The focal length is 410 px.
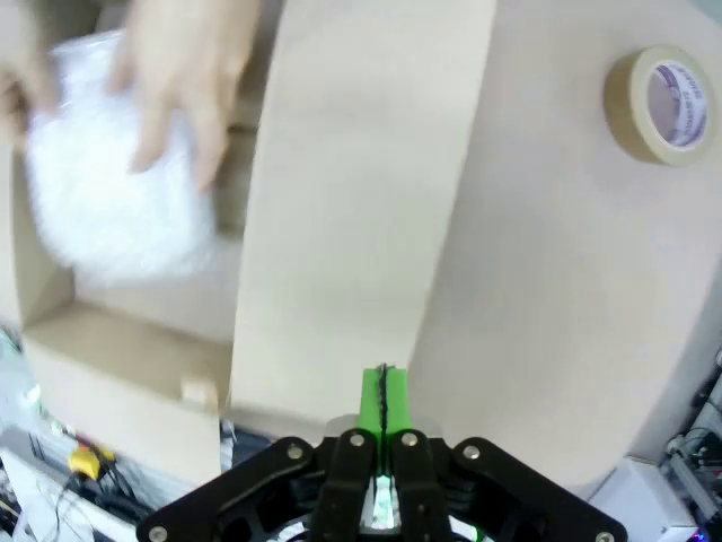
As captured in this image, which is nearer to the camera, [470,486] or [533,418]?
[470,486]

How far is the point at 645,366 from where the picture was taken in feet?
1.235

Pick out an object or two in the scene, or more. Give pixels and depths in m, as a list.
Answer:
- tape roll (667, 102): 0.285 m

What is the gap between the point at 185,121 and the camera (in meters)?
0.226

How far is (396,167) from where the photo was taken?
223 mm

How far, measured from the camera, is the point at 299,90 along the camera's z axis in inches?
8.55

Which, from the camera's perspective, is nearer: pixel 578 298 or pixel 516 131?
pixel 516 131

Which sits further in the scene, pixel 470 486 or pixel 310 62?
pixel 310 62

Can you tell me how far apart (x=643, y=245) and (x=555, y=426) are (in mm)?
223

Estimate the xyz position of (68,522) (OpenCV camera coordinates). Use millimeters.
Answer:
(-746, 609, 687)

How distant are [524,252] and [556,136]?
111mm

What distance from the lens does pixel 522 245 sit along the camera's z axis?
0.347 m

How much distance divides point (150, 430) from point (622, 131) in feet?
1.662

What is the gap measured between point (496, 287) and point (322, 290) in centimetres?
18.6

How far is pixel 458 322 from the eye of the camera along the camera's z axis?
375 millimetres

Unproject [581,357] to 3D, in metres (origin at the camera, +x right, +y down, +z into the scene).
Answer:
(0.232, 0.080, 0.378)

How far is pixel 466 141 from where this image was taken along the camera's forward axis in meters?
0.217

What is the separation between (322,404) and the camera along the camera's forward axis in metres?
0.284
